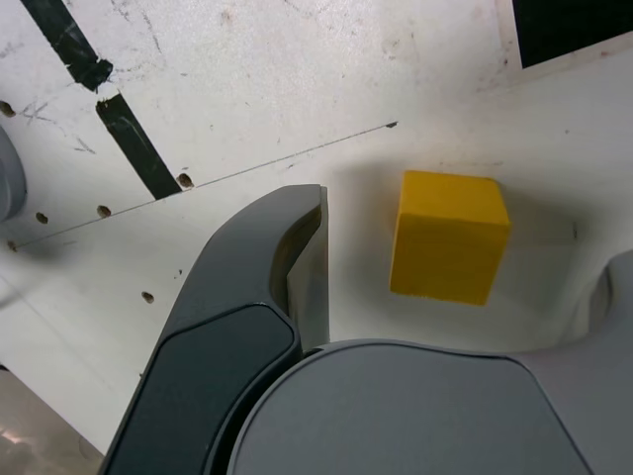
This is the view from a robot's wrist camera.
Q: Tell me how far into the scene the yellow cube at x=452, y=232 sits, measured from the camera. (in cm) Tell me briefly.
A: It's roughly 13.7cm from the lens.
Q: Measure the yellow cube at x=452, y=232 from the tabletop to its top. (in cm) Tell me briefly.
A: Its top is 4.7cm up.
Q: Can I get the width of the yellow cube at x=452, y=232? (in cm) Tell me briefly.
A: Looks like 3.8cm.
